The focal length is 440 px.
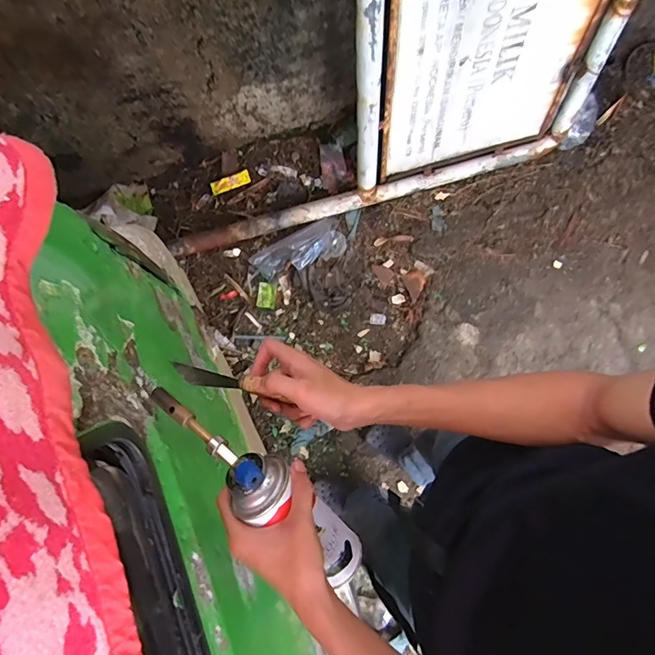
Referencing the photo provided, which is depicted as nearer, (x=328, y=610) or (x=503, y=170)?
(x=328, y=610)

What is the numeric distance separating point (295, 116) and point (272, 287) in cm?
51.0

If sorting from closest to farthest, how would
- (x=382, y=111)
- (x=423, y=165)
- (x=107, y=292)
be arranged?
(x=107, y=292) < (x=382, y=111) < (x=423, y=165)

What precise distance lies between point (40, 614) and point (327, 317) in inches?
45.25

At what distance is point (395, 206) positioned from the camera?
1.389 meters

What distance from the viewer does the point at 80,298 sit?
16.05 inches

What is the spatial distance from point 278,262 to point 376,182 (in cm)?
38.4

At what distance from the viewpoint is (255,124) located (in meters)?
1.303

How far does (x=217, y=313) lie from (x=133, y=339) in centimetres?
91.8

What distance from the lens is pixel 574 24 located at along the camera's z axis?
1.030 m

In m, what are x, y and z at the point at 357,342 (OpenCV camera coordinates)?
(0.095, 0.048, 1.400)

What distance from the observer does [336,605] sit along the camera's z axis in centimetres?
39.4

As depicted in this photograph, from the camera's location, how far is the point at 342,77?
3.851 feet

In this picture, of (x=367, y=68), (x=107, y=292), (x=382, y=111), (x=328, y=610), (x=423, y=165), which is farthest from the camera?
(x=423, y=165)

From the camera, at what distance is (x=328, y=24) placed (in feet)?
3.382

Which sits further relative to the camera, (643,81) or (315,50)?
(643,81)

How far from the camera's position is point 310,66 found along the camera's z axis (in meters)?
1.146

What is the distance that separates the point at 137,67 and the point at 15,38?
23.0 centimetres

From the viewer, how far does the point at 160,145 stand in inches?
50.30

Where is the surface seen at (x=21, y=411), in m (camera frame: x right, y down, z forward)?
(-0.202, 0.055, 0.293)

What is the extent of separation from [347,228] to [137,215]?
65.0cm

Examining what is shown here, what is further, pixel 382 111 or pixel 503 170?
pixel 503 170

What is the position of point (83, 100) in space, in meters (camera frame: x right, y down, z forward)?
(-0.580, -0.540, 1.058)
